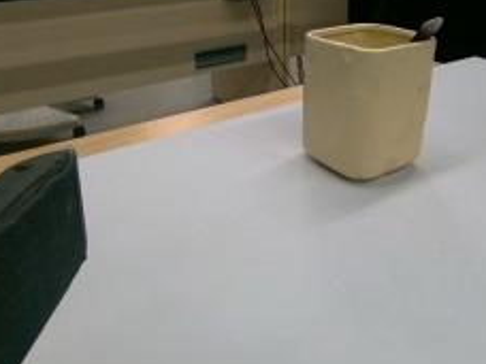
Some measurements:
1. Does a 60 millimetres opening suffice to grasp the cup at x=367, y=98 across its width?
no
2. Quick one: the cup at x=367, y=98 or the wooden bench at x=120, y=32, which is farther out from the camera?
The wooden bench.
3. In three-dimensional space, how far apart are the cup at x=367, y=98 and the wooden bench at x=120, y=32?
125.8 centimetres
